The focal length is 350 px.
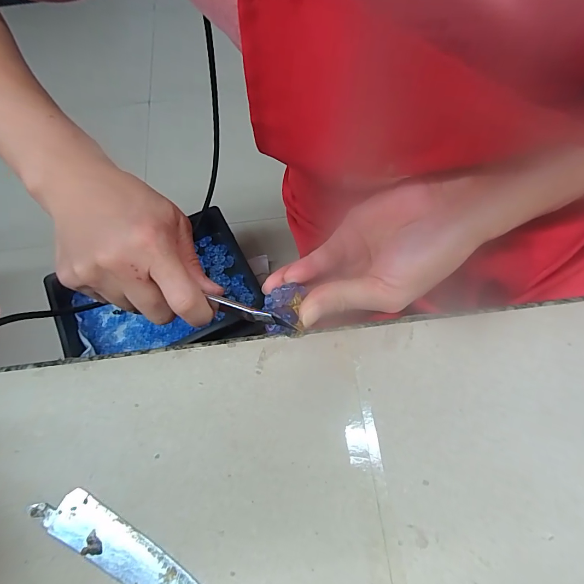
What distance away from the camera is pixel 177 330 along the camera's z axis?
852mm

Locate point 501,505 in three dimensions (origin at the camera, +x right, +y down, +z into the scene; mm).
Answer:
(103, 106, 168)

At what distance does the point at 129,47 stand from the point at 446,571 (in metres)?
1.644

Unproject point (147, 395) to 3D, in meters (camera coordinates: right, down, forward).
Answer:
(-0.080, 0.058, 0.195)

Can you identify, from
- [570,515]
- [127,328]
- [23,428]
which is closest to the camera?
[570,515]

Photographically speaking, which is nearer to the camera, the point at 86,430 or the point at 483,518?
the point at 483,518

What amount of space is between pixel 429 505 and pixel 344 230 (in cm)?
15.9

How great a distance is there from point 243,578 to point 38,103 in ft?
0.962

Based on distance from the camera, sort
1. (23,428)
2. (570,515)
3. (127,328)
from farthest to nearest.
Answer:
(127,328), (23,428), (570,515)

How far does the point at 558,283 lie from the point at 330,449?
0.750ft

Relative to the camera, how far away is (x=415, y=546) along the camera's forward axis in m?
0.162

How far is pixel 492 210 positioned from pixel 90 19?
153.1 centimetres

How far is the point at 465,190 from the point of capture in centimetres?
18.2

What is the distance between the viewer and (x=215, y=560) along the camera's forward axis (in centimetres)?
16.2

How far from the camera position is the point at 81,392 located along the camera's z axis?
198 millimetres

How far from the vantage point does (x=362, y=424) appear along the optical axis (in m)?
0.185

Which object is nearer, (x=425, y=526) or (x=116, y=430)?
(x=425, y=526)

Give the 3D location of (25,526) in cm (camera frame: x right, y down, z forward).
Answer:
(-13.0, 11.5, 17.1)

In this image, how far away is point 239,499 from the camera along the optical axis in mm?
173

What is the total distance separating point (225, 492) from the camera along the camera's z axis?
0.174 metres

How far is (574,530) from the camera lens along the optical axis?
16.1cm

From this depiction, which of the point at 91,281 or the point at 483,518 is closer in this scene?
the point at 483,518

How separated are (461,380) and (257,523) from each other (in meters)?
0.131
